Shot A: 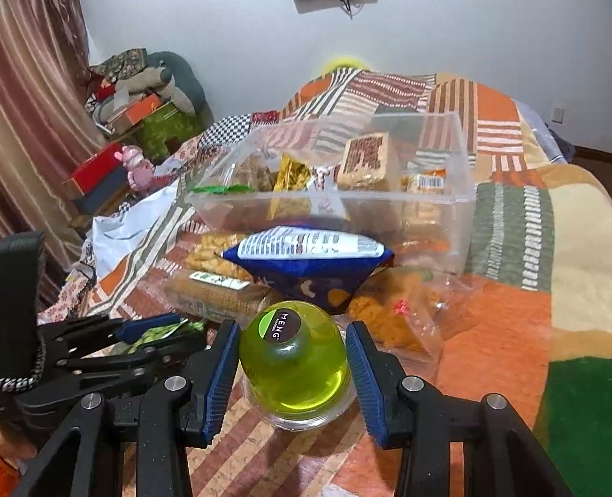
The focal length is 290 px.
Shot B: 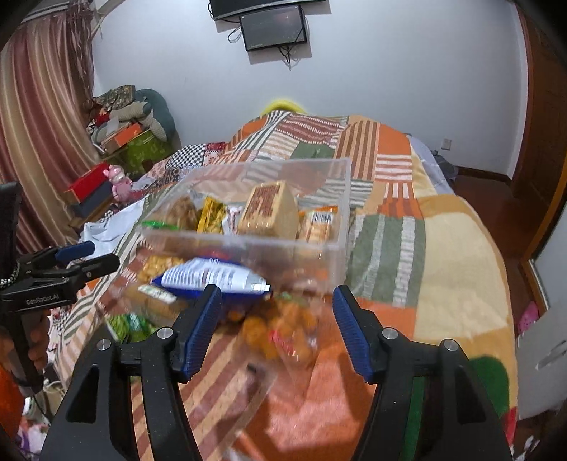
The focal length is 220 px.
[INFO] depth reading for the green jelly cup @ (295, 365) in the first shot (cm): 10.0
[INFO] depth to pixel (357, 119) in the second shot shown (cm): 69.2
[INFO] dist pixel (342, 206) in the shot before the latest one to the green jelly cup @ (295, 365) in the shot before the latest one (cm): 13.0
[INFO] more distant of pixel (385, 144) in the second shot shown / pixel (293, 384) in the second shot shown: pixel (385, 144) in the second shot shown
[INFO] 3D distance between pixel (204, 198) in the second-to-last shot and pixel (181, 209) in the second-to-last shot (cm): 18.5
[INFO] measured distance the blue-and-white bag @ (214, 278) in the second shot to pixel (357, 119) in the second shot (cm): 75.2
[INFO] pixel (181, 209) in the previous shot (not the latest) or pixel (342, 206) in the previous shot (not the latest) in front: pixel (342, 206) in the previous shot (not the latest)
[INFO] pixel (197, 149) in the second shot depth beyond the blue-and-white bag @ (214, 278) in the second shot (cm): 84.3
